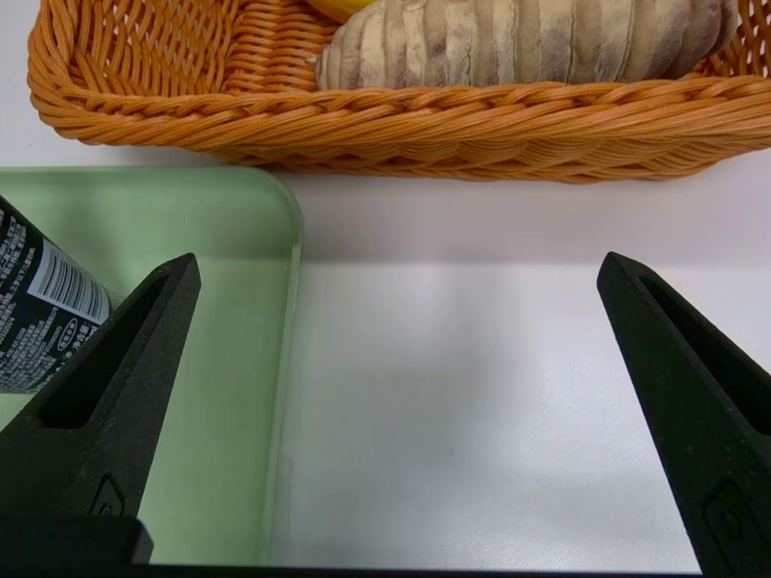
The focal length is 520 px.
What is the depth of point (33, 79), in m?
0.175
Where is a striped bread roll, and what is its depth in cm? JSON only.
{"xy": [524, 43], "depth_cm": 17.5}
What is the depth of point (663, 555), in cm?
18.6
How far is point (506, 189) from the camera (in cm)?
24.3
